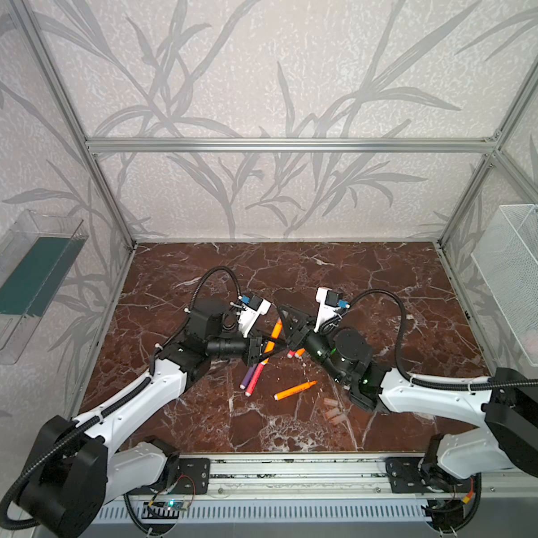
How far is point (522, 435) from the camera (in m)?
0.425
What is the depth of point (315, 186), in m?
1.110
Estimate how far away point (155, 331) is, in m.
0.995
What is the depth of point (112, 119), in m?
0.929
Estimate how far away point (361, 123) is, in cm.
94.8
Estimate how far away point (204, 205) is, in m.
1.159
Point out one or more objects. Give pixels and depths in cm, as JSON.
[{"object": "small green circuit board", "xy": [167, 509], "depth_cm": 72.2}, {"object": "orange highlighter", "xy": [286, 392], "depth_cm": 87.8}, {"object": "aluminium frame crossbar", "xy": [94, 146], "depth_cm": 95.6}, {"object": "translucent pen cap lowest", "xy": [334, 414], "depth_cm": 84.0}]
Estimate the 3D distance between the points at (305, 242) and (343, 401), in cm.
60.0
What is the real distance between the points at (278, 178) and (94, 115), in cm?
55.4
